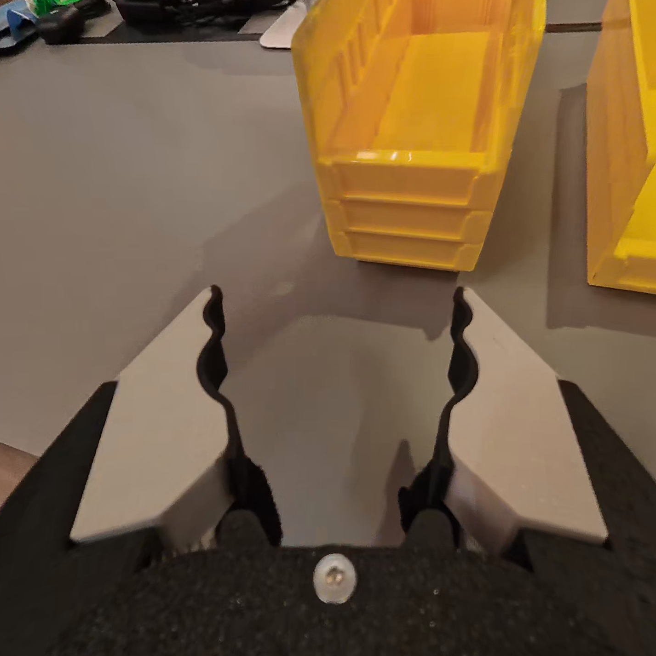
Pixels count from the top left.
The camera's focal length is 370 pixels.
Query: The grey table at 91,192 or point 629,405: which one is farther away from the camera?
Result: the grey table at 91,192
